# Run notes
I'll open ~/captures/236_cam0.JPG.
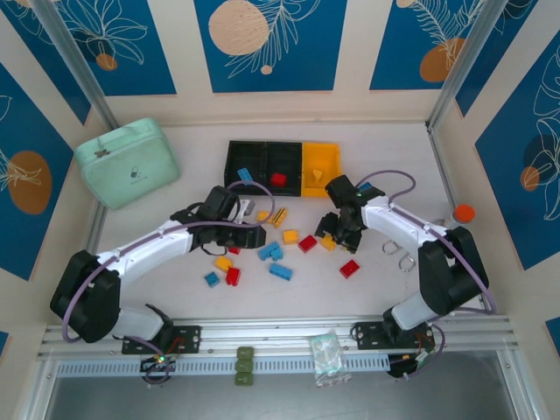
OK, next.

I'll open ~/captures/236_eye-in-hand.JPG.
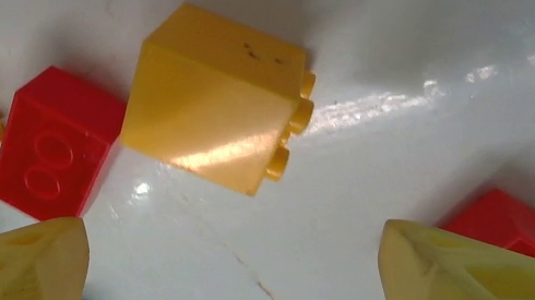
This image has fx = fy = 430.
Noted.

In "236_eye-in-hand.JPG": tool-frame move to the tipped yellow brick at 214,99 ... left 0.005 m, up 0.025 m, forward 0.019 m
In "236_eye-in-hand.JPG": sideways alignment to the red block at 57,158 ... left 0.055 m
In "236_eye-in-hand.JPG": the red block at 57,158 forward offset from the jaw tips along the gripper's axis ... 0.039 m
